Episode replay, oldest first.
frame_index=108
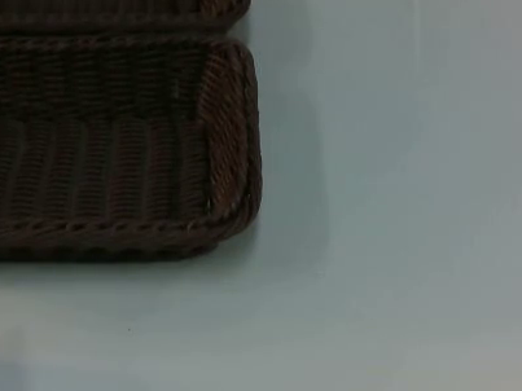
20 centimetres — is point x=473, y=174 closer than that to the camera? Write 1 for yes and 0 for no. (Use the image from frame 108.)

0

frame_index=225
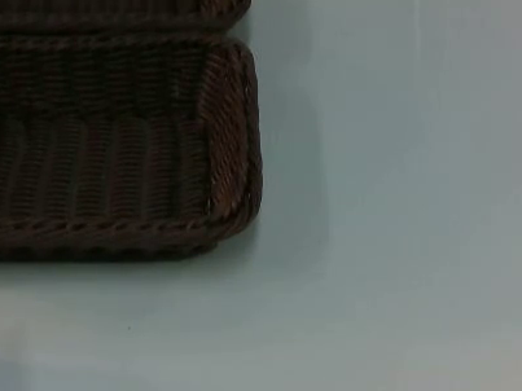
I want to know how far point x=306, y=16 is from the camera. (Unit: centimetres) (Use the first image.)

70.6

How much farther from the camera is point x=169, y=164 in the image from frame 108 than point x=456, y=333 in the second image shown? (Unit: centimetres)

8.4

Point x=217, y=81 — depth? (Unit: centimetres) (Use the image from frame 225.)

57.2

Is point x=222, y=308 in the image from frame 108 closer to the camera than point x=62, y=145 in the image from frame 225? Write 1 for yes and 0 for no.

1

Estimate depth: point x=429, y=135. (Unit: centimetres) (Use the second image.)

59.7

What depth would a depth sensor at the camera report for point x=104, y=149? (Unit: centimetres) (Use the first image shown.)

56.6

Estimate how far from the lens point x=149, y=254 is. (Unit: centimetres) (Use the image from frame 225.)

49.4

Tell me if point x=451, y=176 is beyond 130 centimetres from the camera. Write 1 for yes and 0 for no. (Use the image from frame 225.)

0

